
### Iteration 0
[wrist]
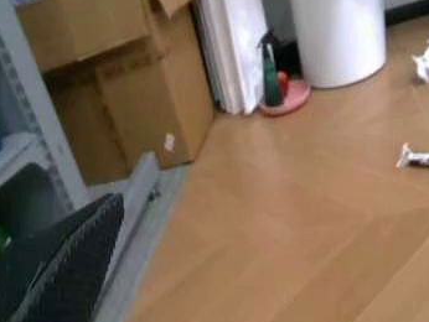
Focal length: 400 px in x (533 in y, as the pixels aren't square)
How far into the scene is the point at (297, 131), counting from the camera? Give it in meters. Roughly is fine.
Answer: 1.4
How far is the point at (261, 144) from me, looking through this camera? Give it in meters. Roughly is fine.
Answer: 1.4
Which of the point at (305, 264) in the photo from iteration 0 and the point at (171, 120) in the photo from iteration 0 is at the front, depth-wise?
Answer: point at (305, 264) in the photo from iteration 0

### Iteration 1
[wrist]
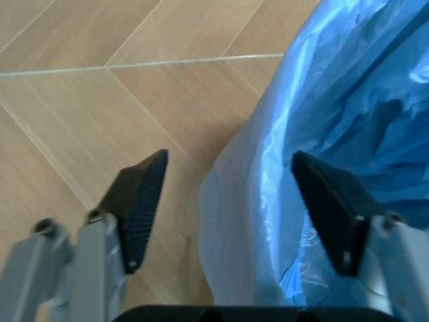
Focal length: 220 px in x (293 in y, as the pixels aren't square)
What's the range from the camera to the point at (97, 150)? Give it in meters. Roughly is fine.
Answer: 0.3
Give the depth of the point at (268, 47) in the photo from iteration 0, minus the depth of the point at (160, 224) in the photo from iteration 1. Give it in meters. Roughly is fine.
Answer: 1.2
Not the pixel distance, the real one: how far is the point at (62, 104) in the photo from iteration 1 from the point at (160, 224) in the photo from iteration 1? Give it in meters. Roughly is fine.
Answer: 0.2
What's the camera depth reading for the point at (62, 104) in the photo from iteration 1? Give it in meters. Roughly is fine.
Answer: 0.3
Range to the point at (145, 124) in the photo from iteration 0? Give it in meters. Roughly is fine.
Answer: 1.4
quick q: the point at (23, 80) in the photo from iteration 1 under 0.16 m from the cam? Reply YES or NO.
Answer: NO
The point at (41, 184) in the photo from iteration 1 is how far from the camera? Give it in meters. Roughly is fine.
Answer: 0.3
